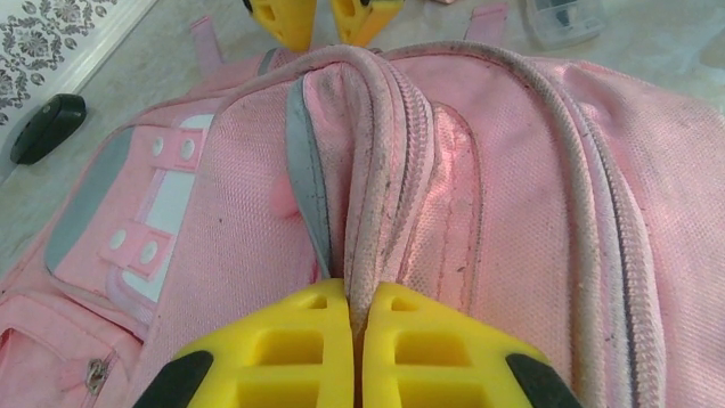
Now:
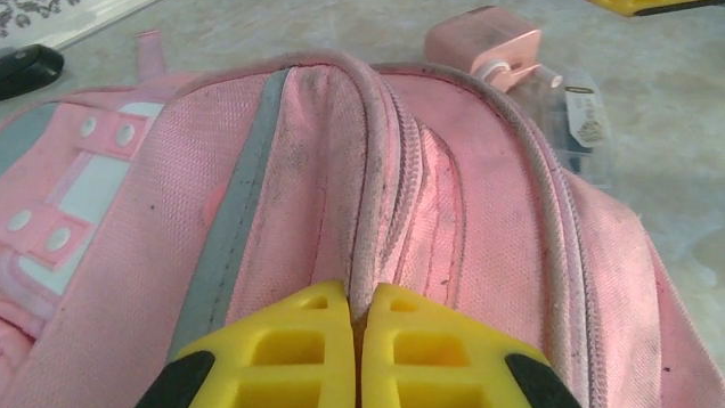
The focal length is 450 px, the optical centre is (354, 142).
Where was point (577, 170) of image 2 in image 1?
[566, 21]
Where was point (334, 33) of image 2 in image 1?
out of view
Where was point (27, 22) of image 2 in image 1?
[42, 78]
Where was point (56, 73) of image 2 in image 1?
[82, 114]
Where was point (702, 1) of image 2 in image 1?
moved
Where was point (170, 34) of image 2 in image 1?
[164, 42]
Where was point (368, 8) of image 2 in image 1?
out of view
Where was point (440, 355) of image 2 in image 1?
on the gripper
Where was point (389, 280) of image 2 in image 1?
moved
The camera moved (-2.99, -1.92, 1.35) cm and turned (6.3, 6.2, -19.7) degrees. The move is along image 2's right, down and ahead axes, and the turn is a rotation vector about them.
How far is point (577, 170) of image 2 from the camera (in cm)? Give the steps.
In image 1: (566, 21)
Lens distortion: small
Without the rotation = (566, 21) rotated by (-6.3, -6.2, 19.7) degrees = (526, 141)
Shift in x = 526 − 577 = -51 px
Pixels from centre = 526 − 354 = 172 px
Depth = (focal length × move right − pixels from centre × move ahead) / shift = (450 × (-2.99) − 172 × 1.35) / (-51) = (-1345.5 − 232.2) / (-51) = -1577.7 / (-51) = 30.9 cm
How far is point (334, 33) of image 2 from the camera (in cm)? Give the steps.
In image 1: out of view, so can't triangulate
Depth ≈ 49.4 cm
